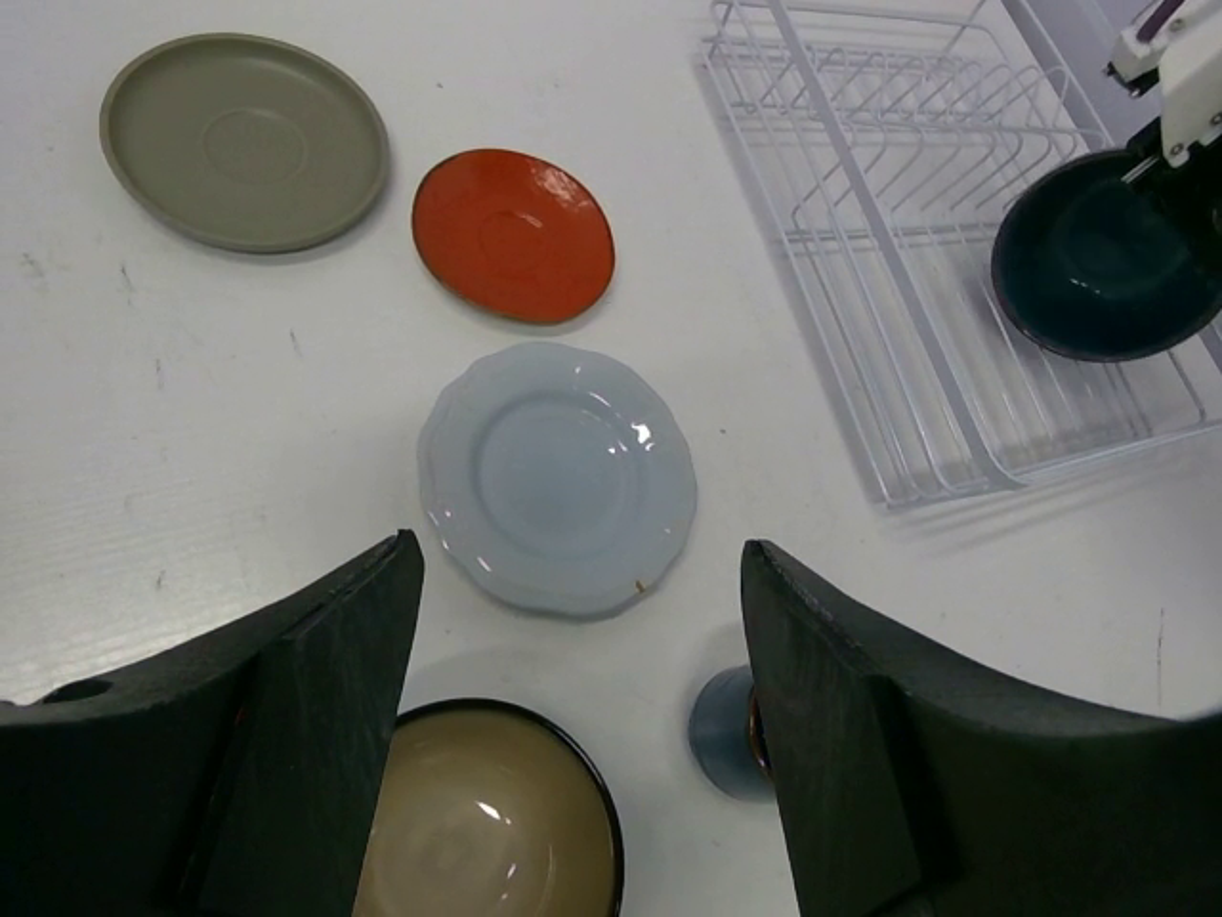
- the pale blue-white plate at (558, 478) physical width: 14.6 centimeters.
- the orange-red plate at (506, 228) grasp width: 12.0 centimeters.
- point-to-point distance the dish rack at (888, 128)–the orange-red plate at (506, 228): 36.0 centimeters.
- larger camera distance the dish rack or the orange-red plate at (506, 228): The dish rack.
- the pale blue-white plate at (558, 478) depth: 40.2 centimeters.
